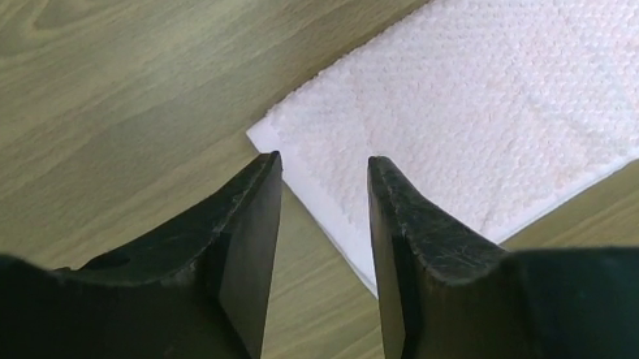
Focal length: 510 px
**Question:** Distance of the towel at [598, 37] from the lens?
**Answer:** About 0.243 meters.

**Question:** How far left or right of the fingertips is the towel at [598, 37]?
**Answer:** Right by 0.128 meters.

